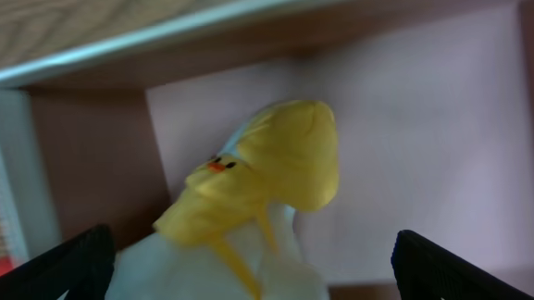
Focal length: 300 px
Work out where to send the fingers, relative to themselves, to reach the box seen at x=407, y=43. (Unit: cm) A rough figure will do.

Head 7 centimetres right, 5 centimetres up and 8 centimetres forward.

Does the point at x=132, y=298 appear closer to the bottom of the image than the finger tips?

Yes.

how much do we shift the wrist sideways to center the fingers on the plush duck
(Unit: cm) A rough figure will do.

My estimate is 1 centimetre left.

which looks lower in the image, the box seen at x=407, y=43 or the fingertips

In the image, the fingertips appear lower than the box seen at x=407, y=43.

